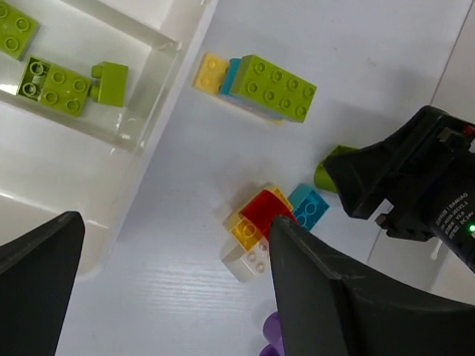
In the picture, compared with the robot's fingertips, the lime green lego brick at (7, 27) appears higher.
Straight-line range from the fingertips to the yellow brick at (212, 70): 234 mm.
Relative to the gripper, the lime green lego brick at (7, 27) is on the left.
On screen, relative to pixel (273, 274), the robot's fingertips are higher.
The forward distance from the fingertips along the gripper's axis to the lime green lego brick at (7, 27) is 177 mm.
